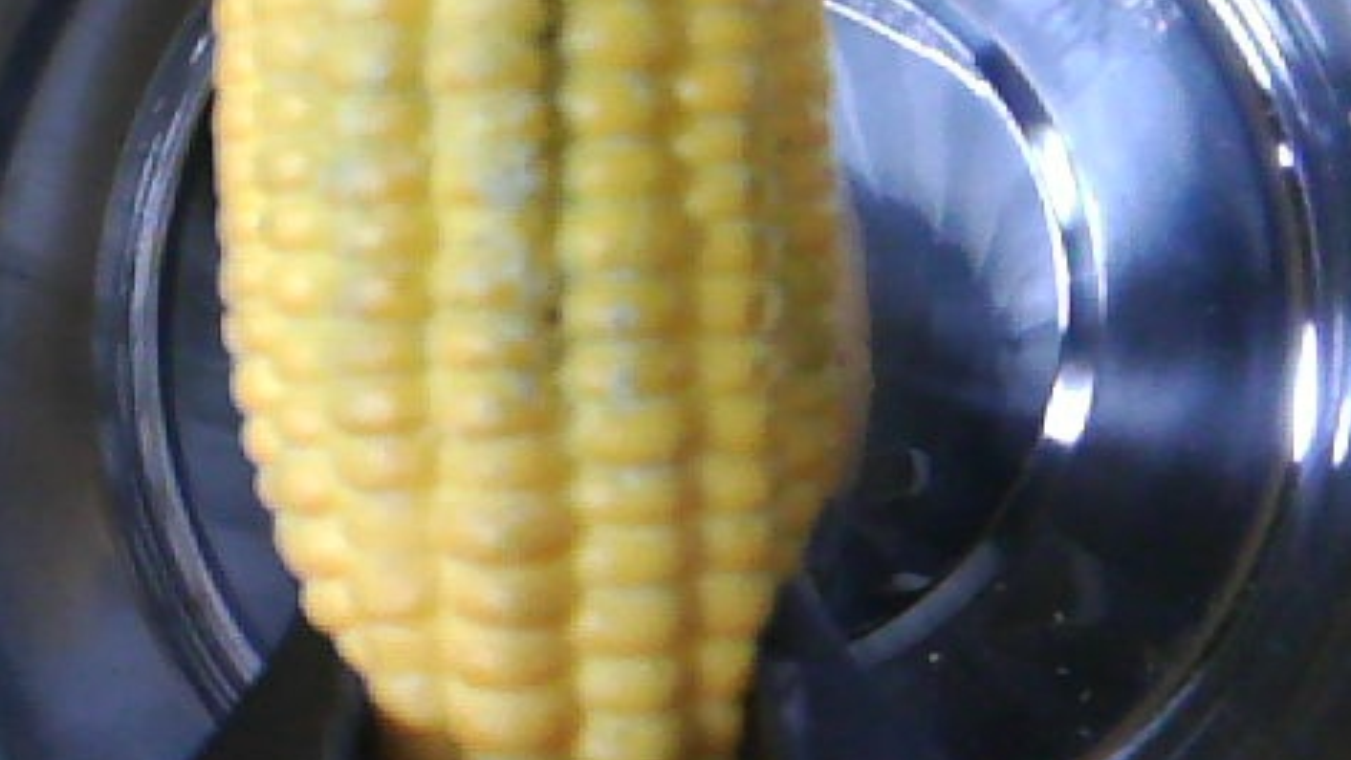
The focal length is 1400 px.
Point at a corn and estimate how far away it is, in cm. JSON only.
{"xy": [537, 273], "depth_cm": 8.0}
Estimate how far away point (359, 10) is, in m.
0.08
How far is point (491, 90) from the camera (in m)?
0.08
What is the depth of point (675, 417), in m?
0.08
